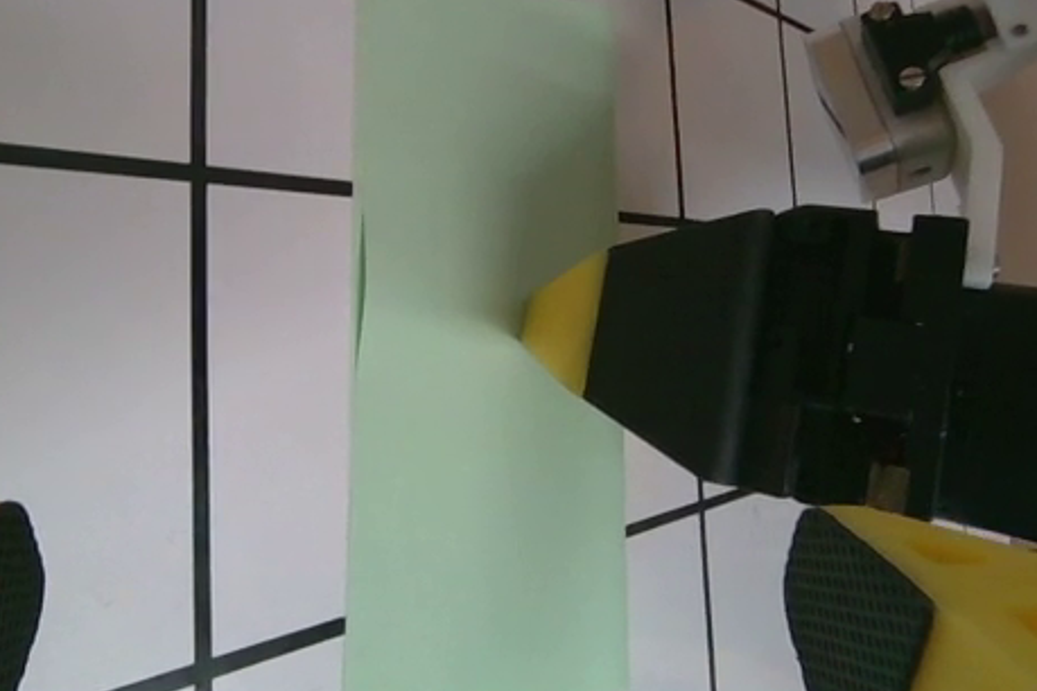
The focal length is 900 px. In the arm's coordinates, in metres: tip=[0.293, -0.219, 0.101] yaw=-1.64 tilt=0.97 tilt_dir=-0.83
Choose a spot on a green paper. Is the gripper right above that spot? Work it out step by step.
Green paper: pixel (486, 475)
Where the gripper would land: (41, 476)
Gap right in the picture ≈ 0.120 m
Gap up in the picture ≈ -0.008 m
Picture right, in the arm's axes = (cos(yaw), sin(yaw)) = (cos(-1.64), sin(-1.64)) = (-0.069, -0.998)
Picture up, in the arm's axes = (-sin(yaw), cos(yaw)) = (0.998, -0.069)
Move = gap right · picture right + gap up · picture up = 0.120 · (-0.069, -0.998) + (-0.008) · (0.998, -0.069) = (-0.016, -0.119) m
Target = tip + move = (0.293, -0.219) + (-0.016, -0.119) = (0.277, -0.338) m
Distance to move = √((-0.016)² + (-0.119)²) = 0.120 m
Lined up (within 0.02 m)? 0.120 ≥ 0.02, so no
